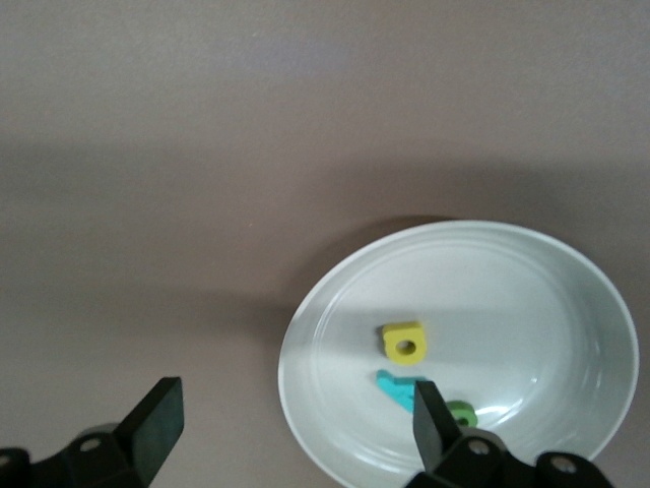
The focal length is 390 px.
gripper pushed 0.15 m where it points... still short of the beige plate near (528, 305)?
A. No B. Yes
=> A
Left/right offset of the beige plate near (528, 305) with respect to the end effector?
A. 0.126 m to the left B. 0.126 m to the right
=> B
